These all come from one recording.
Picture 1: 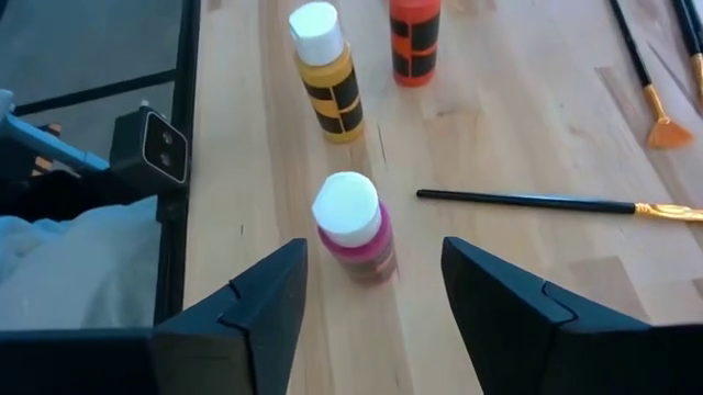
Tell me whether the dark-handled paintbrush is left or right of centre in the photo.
right
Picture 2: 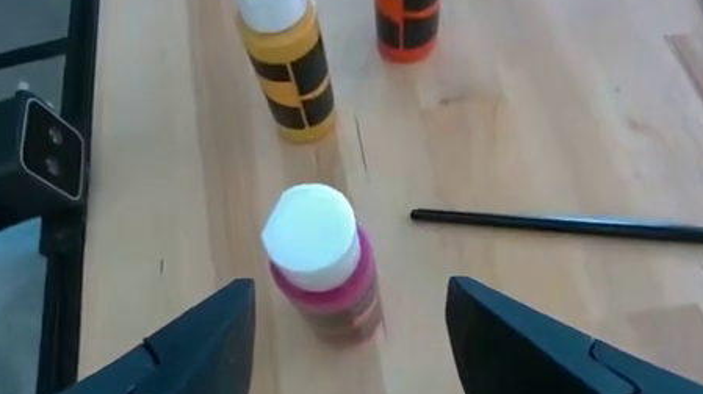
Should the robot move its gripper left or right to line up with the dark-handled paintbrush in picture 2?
right
